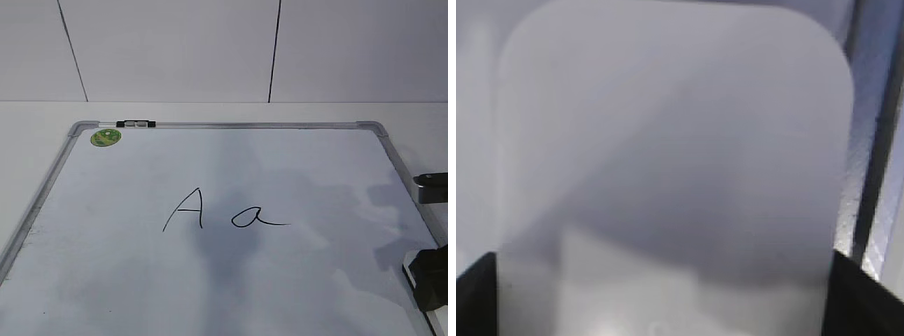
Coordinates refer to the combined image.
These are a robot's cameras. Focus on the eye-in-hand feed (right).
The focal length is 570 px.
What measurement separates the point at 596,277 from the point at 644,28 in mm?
45

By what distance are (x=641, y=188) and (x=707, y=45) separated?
0.03 metres

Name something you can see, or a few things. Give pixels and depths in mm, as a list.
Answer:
- eraser (672, 175): 101 mm

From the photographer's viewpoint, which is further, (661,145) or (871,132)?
(871,132)

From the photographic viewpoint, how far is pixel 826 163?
10.2 cm

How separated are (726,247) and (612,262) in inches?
0.83

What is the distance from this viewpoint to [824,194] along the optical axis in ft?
0.34

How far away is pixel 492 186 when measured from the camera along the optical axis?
0.449ft

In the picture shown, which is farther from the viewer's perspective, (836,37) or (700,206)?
(836,37)

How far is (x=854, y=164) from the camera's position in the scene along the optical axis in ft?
0.44

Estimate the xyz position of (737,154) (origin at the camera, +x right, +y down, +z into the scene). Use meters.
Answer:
(0.010, -0.002, 0.101)

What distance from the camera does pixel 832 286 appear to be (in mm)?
105

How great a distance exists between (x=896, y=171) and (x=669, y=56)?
66 mm

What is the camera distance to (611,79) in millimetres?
97

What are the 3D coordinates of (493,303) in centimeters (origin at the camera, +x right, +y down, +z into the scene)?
(-3.4, 2.4, 10.3)

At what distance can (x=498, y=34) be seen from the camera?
0.12 m

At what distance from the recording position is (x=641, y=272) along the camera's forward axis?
0.10 meters
